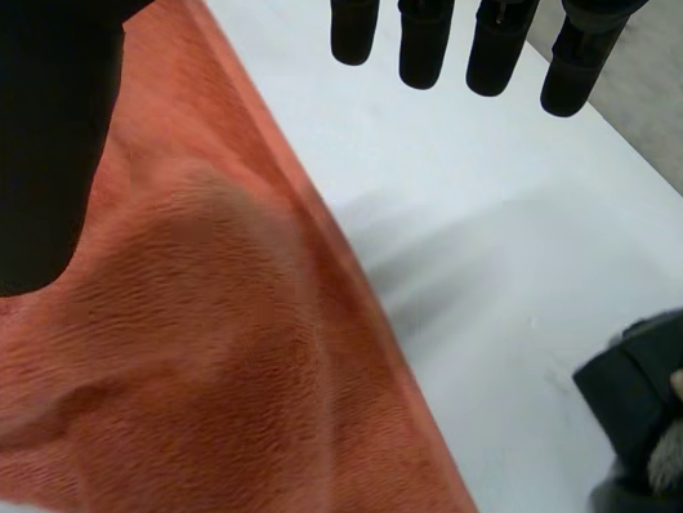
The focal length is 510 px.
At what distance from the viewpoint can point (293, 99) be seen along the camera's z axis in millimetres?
336

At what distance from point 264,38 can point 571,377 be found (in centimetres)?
30.2

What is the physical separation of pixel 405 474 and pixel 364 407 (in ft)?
0.114

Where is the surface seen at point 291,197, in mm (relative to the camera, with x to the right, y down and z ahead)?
(-28, -33, 290)

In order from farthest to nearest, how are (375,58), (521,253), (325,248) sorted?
(375,58)
(521,253)
(325,248)

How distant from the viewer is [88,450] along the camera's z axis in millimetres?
175

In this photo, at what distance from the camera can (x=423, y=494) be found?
0.756ft

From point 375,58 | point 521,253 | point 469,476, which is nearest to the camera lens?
point 469,476

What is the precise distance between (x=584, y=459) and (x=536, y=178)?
225 millimetres

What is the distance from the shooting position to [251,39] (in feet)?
1.146

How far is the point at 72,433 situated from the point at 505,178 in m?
0.333

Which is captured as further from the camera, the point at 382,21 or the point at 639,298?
the point at 382,21

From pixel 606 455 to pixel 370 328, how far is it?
150 millimetres

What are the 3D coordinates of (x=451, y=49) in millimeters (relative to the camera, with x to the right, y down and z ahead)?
(104, -196, 482)

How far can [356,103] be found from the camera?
0.363 metres

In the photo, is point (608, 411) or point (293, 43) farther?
point (293, 43)

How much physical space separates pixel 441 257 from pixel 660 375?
0.446 feet

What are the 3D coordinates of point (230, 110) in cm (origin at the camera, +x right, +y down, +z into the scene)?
(-6.7, -8.8, 30.3)

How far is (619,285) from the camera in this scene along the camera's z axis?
0.384 m

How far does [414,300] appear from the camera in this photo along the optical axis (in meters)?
0.289

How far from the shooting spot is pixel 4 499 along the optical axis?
0.543 ft

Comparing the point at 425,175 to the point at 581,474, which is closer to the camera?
the point at 581,474

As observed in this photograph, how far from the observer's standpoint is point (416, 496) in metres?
0.228
